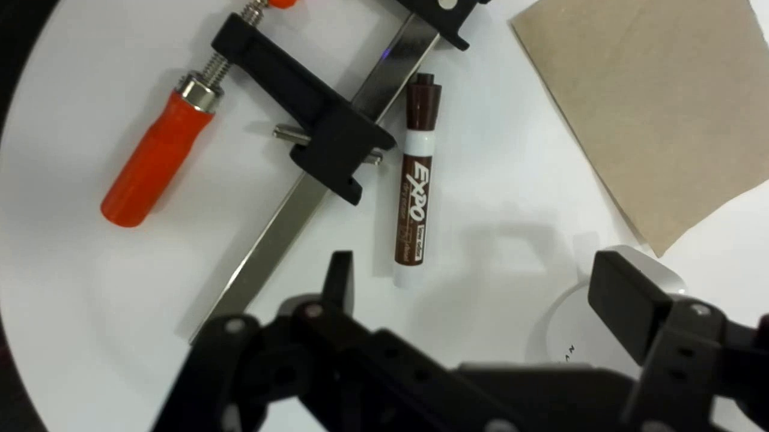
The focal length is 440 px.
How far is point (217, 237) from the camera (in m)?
0.249
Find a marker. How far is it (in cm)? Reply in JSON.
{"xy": [423, 92], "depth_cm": 21.5}
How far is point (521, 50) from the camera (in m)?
0.226
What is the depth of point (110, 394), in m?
0.283
